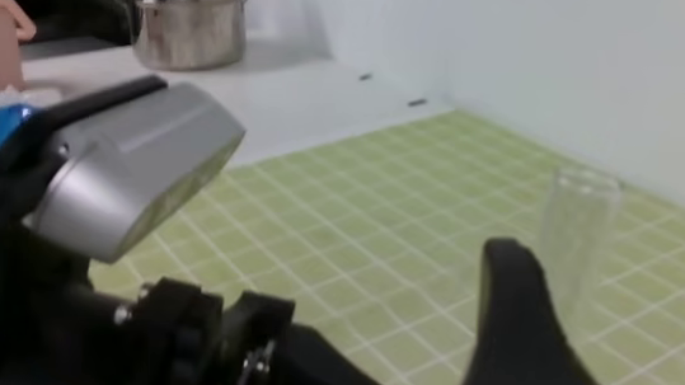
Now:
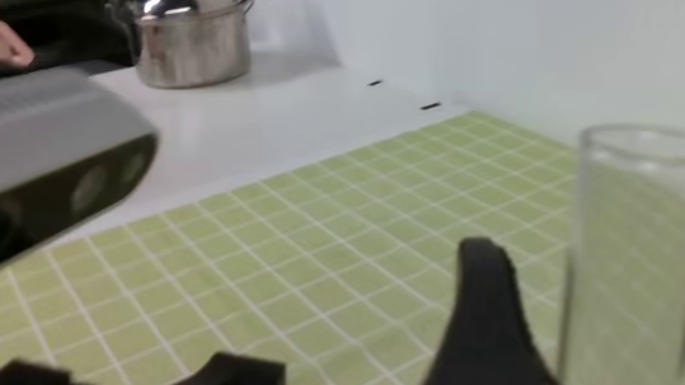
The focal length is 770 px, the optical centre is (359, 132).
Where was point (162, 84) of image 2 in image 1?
[158, 65]
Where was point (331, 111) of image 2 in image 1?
[321, 101]
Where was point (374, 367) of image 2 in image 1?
[353, 337]
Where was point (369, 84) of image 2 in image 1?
[359, 77]
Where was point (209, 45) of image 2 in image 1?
[206, 30]
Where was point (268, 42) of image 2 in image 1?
[263, 31]
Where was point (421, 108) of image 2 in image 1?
[408, 104]
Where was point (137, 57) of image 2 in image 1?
[136, 37]
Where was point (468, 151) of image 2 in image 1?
[450, 147]
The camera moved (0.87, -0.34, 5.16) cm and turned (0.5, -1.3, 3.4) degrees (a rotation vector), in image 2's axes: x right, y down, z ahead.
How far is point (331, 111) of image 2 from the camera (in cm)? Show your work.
Same point in image 1: (321, 101)
Lens distortion: small
Corrected for the turn = (321, 101) rotated by (-0.5, 1.3, -3.4) degrees = (337, 110)
Parallax in x = 337 − 331 = 6 px, too small to triangulate
Depth ≈ 113.6 cm
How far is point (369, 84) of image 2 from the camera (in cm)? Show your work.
Same point in image 1: (359, 77)
Lens distortion: small
Corrected for the turn = (359, 77) rotated by (-0.5, 1.3, -3.4) degrees = (373, 83)
Parallax in x = 373 − 369 = 4 px, too small to triangulate
Depth ≈ 124.4 cm
